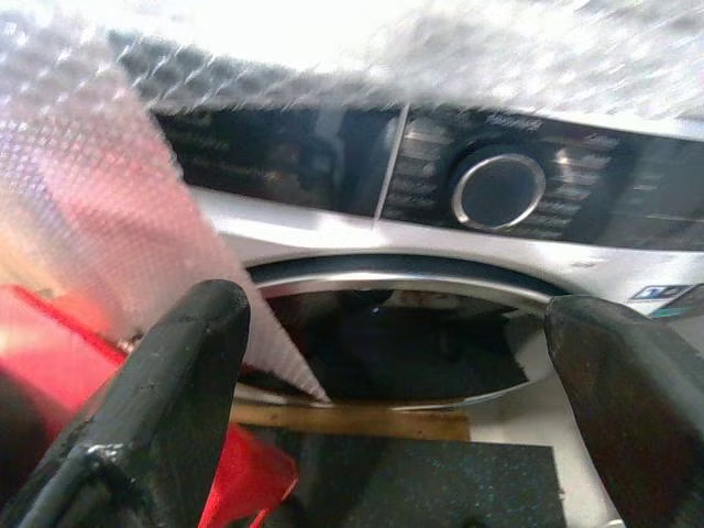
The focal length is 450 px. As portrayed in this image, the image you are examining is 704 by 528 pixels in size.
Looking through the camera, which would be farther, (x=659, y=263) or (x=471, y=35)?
(x=659, y=263)

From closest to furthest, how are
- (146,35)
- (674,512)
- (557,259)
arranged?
(674,512)
(146,35)
(557,259)

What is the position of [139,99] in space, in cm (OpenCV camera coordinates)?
(-7.6, -5.8, 15.4)

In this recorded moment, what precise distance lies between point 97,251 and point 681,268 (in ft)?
1.321

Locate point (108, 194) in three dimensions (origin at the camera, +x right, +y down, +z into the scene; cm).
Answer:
(-11.9, -3.5, 21.2)

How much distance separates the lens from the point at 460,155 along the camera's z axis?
247 mm

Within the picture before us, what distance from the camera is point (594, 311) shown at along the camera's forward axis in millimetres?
83

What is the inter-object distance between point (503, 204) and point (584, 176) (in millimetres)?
49

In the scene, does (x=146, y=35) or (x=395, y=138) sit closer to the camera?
(x=146, y=35)

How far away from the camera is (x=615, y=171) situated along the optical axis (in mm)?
252

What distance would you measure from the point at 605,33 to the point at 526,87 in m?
0.028

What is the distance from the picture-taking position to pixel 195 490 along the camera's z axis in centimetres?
6.9

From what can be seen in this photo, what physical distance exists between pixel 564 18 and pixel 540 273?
8.77 inches

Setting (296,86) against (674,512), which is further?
(296,86)

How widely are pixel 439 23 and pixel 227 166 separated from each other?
0.158 metres

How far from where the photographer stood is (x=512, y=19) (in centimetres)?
14.1

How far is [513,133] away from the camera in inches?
8.77

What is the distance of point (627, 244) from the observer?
30.7cm

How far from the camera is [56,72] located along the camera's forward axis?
14.2 centimetres

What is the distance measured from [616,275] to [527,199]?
0.139 metres

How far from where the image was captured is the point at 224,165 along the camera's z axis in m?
0.259

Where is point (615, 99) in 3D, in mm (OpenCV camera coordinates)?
(99, -64, 170)

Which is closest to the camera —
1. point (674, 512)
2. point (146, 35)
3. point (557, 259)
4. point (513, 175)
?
point (674, 512)
